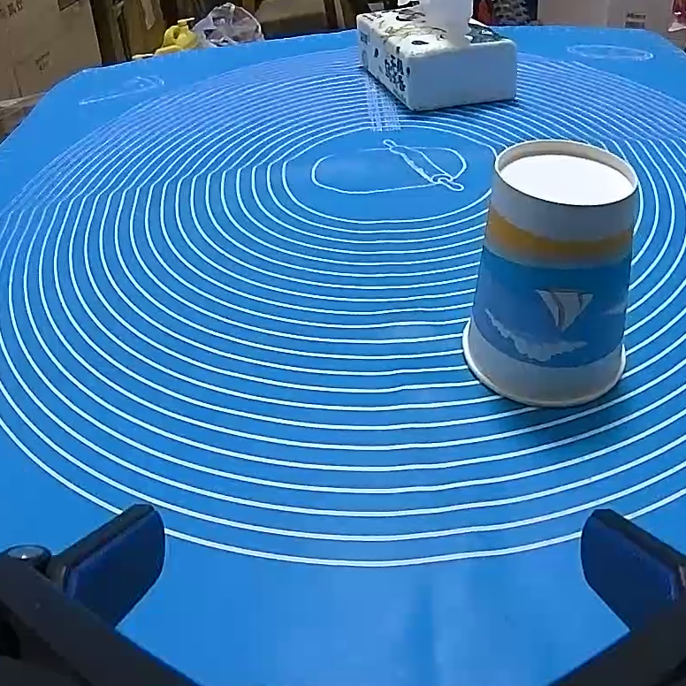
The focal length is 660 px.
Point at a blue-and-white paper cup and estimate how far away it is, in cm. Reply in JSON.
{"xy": [544, 331], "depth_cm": 23.5}
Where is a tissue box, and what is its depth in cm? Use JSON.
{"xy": [431, 72], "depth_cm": 45.3}
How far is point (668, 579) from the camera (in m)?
0.099
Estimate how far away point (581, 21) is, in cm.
158.7
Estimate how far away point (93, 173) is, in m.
0.442
